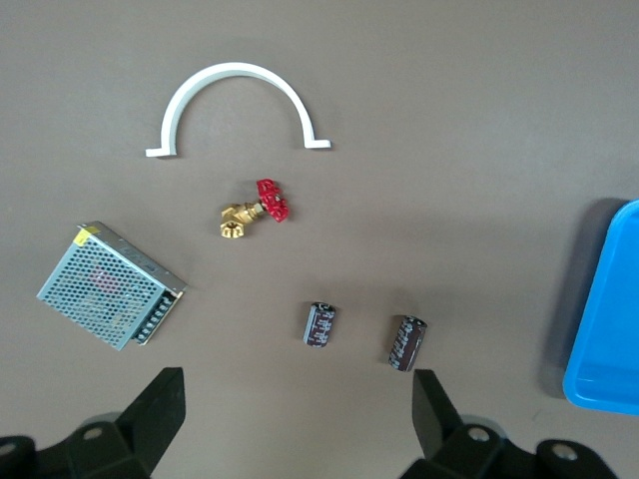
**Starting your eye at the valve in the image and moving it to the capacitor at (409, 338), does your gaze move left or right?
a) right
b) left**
a

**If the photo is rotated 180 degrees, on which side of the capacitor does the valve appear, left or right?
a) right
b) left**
a

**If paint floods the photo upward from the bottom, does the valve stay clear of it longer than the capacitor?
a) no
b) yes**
b

